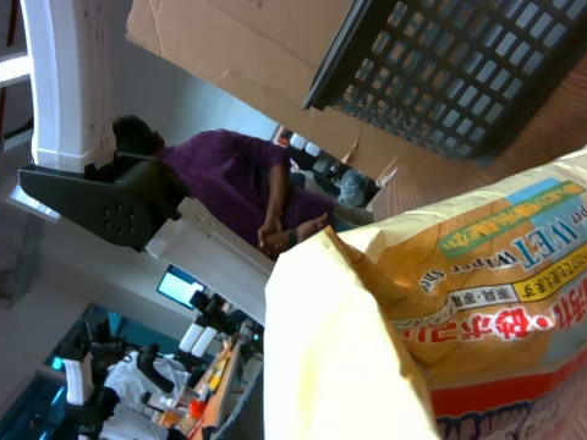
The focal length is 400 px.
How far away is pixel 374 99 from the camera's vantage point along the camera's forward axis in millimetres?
525

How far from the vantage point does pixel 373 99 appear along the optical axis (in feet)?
1.723

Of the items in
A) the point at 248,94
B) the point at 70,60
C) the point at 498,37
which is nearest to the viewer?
the point at 70,60

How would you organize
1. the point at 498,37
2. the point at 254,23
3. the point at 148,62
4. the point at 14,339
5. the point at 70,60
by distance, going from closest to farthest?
the point at 70,60 → the point at 498,37 → the point at 254,23 → the point at 148,62 → the point at 14,339

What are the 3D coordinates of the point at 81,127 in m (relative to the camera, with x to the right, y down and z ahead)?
(-0.188, -0.082, 0.351)

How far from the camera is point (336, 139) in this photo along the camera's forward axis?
3.044 ft

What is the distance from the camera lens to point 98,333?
3.505 ft

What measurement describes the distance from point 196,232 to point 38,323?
5081mm

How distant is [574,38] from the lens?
0.491m

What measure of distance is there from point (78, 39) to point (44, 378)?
16.511 ft

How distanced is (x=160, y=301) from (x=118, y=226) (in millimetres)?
4458

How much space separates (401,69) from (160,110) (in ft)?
11.725

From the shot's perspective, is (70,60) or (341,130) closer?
(70,60)

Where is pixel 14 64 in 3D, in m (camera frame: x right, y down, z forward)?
(-1.764, -0.986, 2.487)

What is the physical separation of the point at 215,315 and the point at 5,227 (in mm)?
3363

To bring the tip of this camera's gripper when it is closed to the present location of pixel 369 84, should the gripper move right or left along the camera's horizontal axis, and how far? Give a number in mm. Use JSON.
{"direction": "right", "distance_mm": 99}

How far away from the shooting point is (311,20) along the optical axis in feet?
2.665

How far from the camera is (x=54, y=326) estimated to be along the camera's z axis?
452.4 cm

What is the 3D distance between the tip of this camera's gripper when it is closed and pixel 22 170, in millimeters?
368

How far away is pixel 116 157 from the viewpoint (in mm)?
420

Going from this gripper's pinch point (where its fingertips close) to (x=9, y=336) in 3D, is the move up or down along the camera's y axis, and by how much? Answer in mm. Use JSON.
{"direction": "down", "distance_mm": 1209}

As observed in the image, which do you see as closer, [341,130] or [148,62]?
[341,130]

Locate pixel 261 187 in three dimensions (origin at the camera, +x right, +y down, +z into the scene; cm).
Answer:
(-12.5, -12.7, 154.4)

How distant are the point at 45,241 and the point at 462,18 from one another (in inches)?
187.47

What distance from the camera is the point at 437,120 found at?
535 mm

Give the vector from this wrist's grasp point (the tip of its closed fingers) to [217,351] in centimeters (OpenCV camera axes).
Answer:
(-40.2, 65.8, 200.0)

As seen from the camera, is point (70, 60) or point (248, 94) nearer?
point (70, 60)
